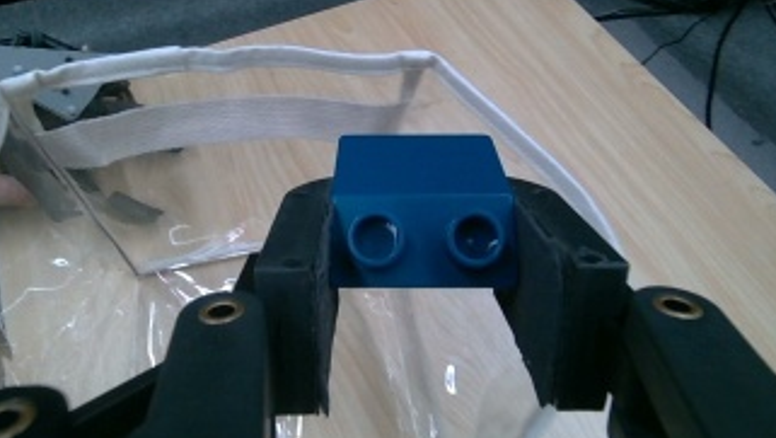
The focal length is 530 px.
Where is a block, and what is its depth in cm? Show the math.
Pixel: (419, 209)
Opposite edges: (329, 212), (516, 212)
Size in the image = 516 - 329 = 187 px
Real size ≈ 3.2 cm
Distance = focal length × real size / size in the image = 530 × 3.2 / 187 = 9.1 cm
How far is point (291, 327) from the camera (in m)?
0.073
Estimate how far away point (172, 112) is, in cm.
27.4
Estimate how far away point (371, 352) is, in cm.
36.6
